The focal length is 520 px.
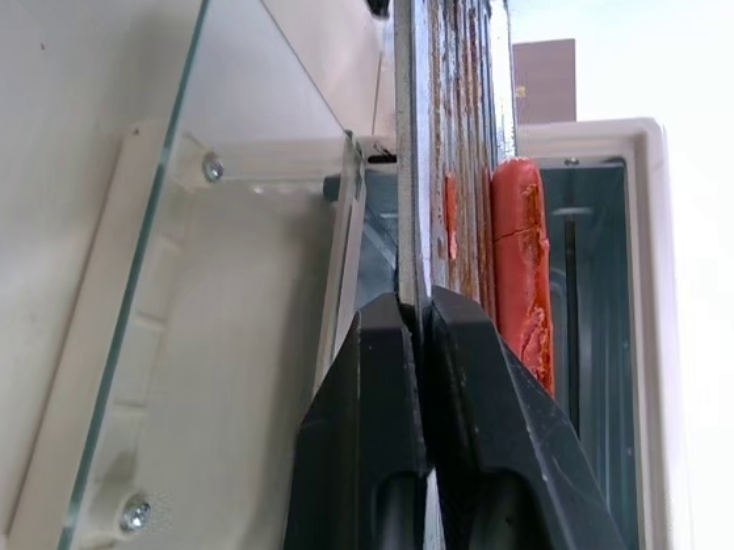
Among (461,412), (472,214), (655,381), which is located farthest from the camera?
(655,381)

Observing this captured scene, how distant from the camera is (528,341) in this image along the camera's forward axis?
0.486ft

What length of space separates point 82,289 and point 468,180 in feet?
0.413

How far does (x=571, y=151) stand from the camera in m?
0.288

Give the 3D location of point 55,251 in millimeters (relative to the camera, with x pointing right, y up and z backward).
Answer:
(-96, 7, -160)

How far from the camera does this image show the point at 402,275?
8.2 centimetres

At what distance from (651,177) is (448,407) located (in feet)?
0.762

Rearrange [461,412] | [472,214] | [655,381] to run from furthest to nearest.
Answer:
[655,381] > [472,214] > [461,412]

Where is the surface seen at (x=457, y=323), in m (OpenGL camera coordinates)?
(0.013, -0.007, -0.074)

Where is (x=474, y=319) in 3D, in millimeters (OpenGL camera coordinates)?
(16, -6, -75)

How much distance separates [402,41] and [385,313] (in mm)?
43

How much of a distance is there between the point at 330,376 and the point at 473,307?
0.080 ft

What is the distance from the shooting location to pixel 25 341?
152 millimetres

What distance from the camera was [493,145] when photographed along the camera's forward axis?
16.9 centimetres

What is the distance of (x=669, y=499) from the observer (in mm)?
219

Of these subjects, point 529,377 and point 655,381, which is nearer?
point 529,377

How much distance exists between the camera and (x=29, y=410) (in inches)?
6.06

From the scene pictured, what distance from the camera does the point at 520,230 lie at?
0.497 ft

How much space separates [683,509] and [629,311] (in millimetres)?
88

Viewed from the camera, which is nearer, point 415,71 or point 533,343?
point 415,71

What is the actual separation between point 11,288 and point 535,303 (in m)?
0.150

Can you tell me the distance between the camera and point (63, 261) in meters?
0.162

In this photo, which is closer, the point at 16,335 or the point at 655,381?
the point at 16,335
